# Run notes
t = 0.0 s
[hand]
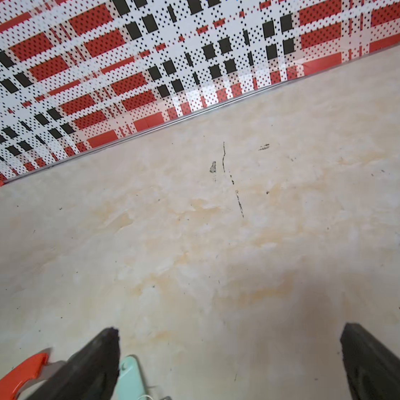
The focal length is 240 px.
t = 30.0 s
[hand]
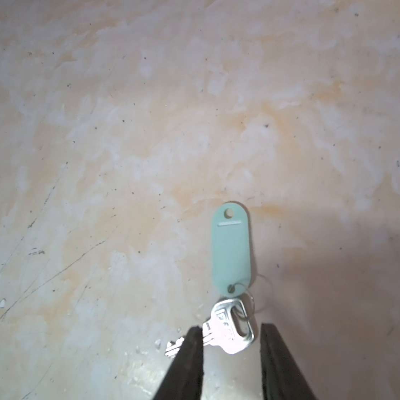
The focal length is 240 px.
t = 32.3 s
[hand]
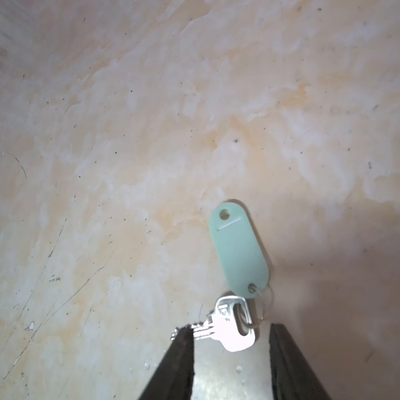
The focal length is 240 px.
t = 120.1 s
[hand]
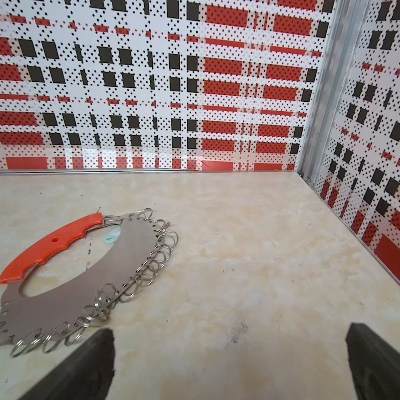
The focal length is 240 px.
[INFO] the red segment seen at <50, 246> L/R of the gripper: left
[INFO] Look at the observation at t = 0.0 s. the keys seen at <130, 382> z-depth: 200 mm
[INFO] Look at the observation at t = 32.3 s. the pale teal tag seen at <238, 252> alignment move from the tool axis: right by 6 mm, then up by 10 mm
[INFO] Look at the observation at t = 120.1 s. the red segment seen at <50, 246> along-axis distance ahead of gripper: 162 mm
